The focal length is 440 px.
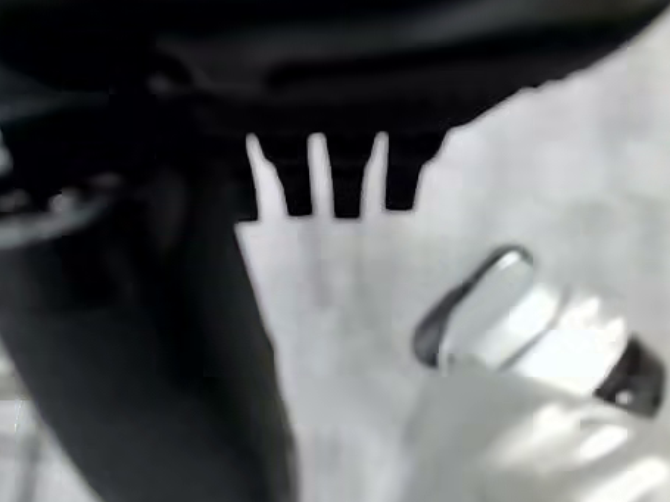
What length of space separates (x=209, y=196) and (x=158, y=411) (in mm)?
31

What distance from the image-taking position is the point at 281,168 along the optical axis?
0.128m

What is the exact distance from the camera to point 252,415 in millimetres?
72

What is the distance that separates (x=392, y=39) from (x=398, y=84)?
0.010 m

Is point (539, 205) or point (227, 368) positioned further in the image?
point (539, 205)

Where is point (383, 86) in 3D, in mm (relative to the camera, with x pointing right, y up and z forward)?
(7, 25, 65)

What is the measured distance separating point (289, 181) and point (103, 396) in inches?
3.48

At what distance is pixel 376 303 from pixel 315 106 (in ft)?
1.725

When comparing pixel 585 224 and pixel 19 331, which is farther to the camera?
pixel 585 224

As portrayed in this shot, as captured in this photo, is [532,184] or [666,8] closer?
[666,8]

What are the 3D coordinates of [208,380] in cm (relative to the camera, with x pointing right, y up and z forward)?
(-1.8, -1.8, 6.3)

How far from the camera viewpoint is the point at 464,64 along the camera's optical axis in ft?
0.210

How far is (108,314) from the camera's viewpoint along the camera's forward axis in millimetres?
54

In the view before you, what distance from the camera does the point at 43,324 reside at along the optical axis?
5.4 centimetres

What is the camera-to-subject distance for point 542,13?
0.062 metres

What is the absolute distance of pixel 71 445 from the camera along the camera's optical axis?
6.6 cm

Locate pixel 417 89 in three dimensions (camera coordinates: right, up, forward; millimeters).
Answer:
(13, 25, 66)

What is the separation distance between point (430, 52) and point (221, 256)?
4.0 cm

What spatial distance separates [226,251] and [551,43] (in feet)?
0.189

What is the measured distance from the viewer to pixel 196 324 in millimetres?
60

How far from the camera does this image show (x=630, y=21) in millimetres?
63
